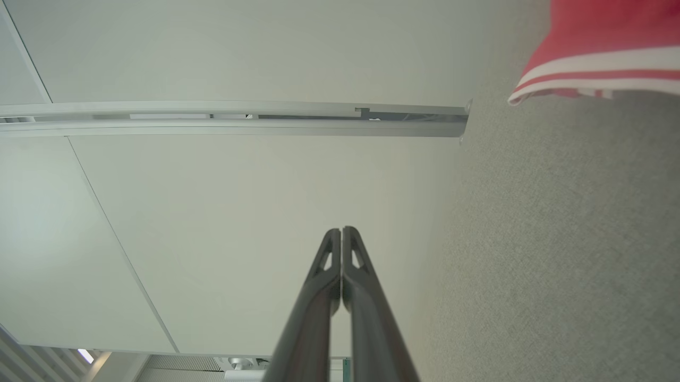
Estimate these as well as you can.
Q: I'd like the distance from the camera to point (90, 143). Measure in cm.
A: 69.6 cm
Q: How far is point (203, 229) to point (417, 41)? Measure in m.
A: 0.776 m
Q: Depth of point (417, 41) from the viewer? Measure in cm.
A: 55.4 cm
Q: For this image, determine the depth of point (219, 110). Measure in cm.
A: 64.0 cm
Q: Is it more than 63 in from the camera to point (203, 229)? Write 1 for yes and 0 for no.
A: 0
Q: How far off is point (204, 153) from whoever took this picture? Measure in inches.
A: 27.5 in
